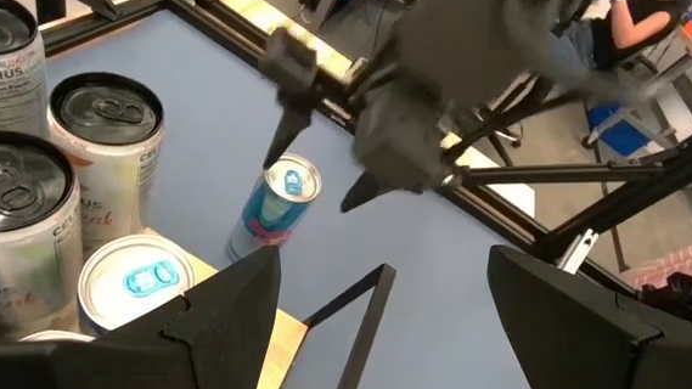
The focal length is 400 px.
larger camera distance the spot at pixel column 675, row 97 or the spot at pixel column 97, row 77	The spot at pixel column 675, row 97.
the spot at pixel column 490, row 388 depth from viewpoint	48.3 cm.
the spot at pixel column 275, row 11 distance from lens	71.5 cm.
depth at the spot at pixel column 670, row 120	320.2 cm.
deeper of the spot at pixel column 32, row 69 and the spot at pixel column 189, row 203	The spot at pixel column 189, row 203.
